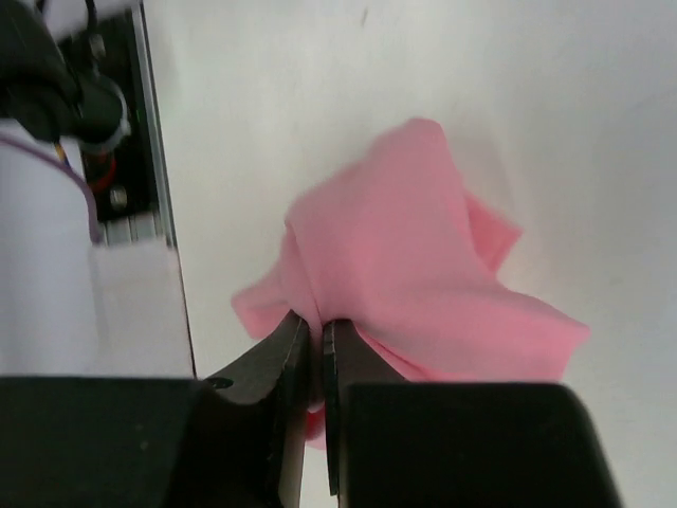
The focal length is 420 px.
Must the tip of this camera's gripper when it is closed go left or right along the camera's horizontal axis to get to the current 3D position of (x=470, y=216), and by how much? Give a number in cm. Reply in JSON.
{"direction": "right", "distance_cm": 10.4}

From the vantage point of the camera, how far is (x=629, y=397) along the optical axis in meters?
0.283

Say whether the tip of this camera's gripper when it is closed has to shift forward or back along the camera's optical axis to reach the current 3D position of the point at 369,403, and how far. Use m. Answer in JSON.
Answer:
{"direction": "back", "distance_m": 0.116}

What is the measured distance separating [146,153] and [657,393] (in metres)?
0.459

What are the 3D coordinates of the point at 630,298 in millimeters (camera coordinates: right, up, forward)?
(201, -27, 283)

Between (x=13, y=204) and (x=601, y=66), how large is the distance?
1.888 ft

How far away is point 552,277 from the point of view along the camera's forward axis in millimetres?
297

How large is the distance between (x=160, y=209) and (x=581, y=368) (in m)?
0.378

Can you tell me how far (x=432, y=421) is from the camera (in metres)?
0.032

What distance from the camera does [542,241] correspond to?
29.8 cm

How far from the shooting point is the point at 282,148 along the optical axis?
356mm

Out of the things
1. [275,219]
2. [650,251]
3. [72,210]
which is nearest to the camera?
[650,251]

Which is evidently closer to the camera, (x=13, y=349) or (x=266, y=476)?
(x=266, y=476)

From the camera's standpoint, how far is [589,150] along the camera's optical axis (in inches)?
11.38

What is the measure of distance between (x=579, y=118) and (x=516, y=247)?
100mm

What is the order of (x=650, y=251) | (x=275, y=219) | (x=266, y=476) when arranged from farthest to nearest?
(x=275, y=219) → (x=650, y=251) → (x=266, y=476)

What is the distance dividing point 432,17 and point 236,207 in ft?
0.731

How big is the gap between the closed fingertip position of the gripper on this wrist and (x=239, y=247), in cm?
23.7

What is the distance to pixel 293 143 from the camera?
35.4 centimetres

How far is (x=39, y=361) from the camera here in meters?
0.444

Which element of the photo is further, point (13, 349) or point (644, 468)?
point (13, 349)

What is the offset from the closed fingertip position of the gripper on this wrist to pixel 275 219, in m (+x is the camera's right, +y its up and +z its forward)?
(-0.048, 0.052, 0.210)

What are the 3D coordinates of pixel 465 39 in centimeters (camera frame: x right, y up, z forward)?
(9.7, 16.8, 31.2)

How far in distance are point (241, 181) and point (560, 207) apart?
258mm

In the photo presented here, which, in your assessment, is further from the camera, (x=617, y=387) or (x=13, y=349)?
(x=13, y=349)

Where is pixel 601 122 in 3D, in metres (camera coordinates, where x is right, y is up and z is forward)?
(0.184, 0.097, 0.287)

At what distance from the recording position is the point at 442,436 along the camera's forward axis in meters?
0.032
